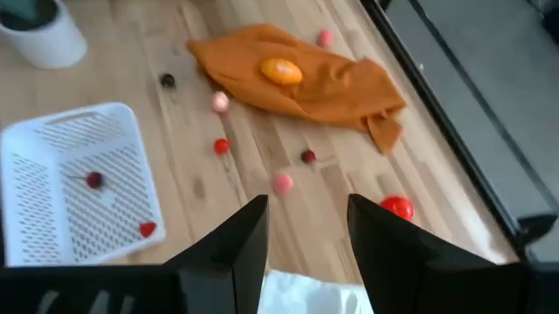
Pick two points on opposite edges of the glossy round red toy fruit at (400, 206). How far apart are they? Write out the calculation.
True size: about 4.8 cm
Edges: (386, 198), (413, 213)
Size in pixels = sqrt((413 - 386)^2 + (213 - 198)^2) = 31 px
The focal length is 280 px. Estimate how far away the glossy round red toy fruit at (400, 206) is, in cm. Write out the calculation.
Depth = focal length * true size / size in pixels = 280 * 4.8 / 31 = 43.4 cm
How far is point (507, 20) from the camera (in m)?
2.220
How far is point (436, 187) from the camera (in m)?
0.515
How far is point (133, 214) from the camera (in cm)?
40.2
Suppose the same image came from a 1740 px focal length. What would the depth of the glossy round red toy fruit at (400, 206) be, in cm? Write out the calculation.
Depth = focal length * true size / size in pixels = 1740 * 4.8 / 31 = 269.4 cm
